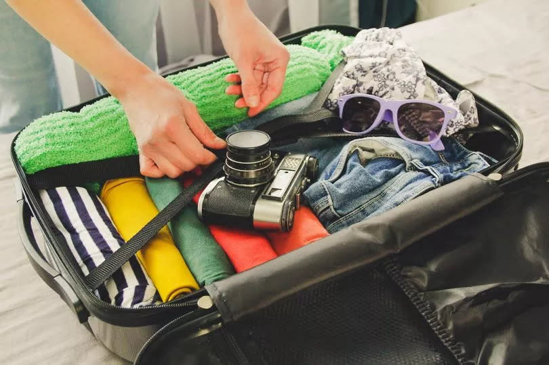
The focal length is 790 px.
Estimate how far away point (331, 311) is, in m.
0.77
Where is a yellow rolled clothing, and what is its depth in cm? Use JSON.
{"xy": [158, 248], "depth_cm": 87.2}
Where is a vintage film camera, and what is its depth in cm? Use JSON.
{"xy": [256, 184], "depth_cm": 89.2}
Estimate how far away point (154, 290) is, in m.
0.84
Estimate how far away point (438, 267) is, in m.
0.81
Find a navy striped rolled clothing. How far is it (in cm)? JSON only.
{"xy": [97, 244], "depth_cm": 87.8}
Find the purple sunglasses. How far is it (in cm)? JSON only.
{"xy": [397, 114], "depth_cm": 101.4}
